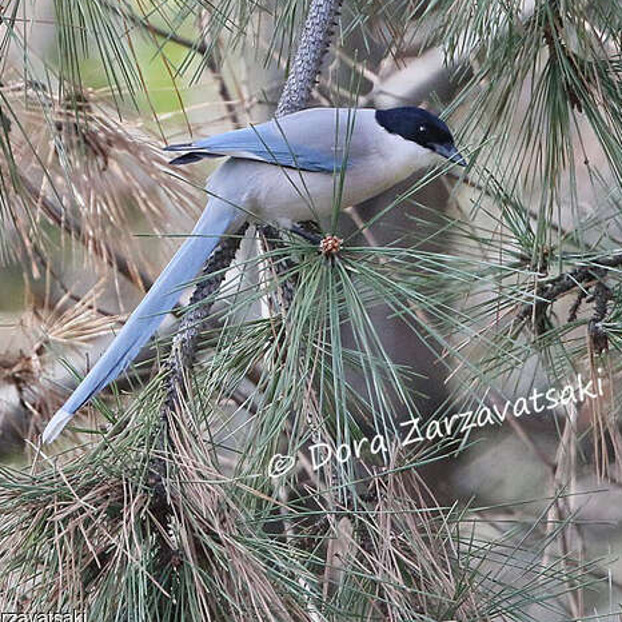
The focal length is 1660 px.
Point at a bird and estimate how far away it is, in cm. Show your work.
Location: (274, 195)
Edge pixels: (42, 435), (418, 107)
Apparent size = √((418 - 42)² + (435 - 107)²) = 499 px
Real size ≈ 28.9 cm
Distance = focal length · real size / apparent size = 1660 · 28.9 / 499 = 96.1 cm
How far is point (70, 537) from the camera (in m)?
0.762
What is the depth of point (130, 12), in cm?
94.8
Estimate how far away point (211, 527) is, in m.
0.765
